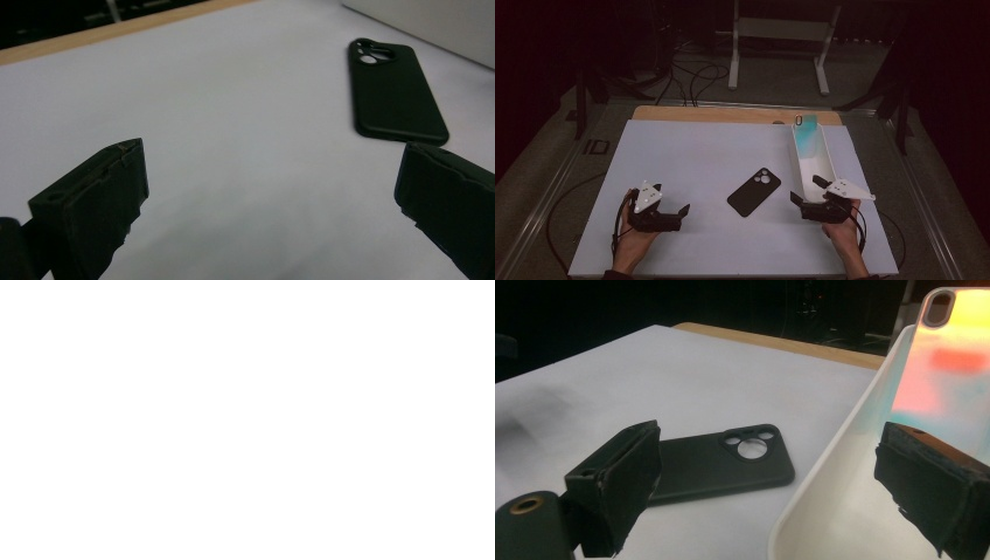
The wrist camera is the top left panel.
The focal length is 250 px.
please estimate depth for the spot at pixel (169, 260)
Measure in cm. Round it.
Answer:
16
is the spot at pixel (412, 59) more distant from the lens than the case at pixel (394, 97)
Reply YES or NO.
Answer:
YES
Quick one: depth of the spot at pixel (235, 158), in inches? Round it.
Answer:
8
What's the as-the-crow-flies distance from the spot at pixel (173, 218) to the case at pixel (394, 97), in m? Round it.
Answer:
0.23
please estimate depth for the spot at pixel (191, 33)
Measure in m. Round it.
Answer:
0.35
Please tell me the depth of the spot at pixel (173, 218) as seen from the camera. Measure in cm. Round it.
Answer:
17
